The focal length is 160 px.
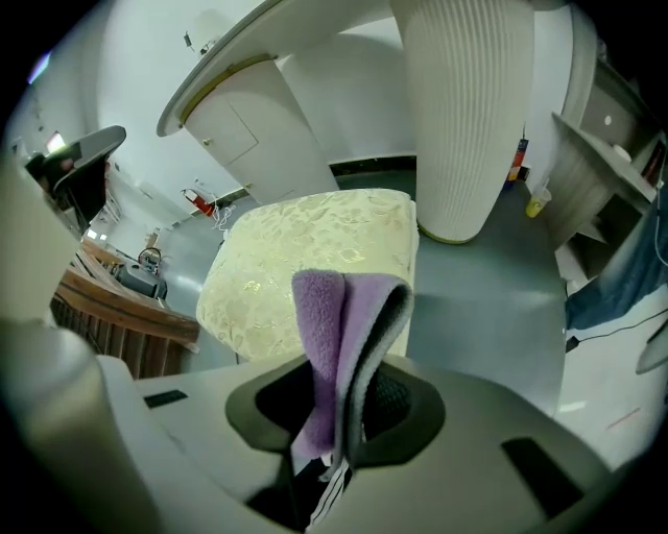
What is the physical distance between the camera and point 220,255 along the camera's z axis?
0.251 m

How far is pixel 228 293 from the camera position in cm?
19.3

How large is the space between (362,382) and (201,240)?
210.0 cm

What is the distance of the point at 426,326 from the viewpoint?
1.471 ft

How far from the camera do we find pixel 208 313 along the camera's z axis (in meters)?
0.198

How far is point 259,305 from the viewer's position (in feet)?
0.549

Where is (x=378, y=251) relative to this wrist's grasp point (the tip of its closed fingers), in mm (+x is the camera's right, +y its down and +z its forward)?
(47, -70, 42)

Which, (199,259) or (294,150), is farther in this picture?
(199,259)

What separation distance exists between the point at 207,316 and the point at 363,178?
3.210 feet

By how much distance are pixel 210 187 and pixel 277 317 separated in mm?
2022

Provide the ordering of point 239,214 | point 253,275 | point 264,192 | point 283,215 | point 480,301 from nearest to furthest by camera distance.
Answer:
point 253,275 → point 283,215 → point 480,301 → point 264,192 → point 239,214

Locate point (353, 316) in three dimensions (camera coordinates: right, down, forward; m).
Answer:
(0.009, 0.025, 0.082)

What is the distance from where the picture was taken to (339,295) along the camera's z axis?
0.087m

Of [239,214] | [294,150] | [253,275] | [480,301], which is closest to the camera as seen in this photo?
[253,275]

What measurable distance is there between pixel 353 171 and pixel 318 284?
1.035m

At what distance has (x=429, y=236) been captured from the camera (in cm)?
56.1

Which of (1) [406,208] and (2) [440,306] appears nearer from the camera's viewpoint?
(1) [406,208]

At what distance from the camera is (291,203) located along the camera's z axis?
0.231 metres

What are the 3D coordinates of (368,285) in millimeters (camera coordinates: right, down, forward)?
(18, 9, 84)

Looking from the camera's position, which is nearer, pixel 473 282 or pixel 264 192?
pixel 473 282

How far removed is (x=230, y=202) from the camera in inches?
59.64

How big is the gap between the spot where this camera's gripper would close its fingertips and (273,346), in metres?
0.071

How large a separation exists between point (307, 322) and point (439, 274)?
1.834 ft

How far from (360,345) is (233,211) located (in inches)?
70.52

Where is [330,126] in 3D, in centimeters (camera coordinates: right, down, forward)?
(-3.1, -75.8, 66.9)

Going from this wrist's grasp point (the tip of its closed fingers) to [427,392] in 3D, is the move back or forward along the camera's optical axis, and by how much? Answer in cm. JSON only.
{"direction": "back", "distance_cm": 5.8}

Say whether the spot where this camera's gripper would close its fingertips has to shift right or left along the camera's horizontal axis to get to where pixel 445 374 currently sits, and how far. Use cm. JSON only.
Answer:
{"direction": "right", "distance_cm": 5.9}
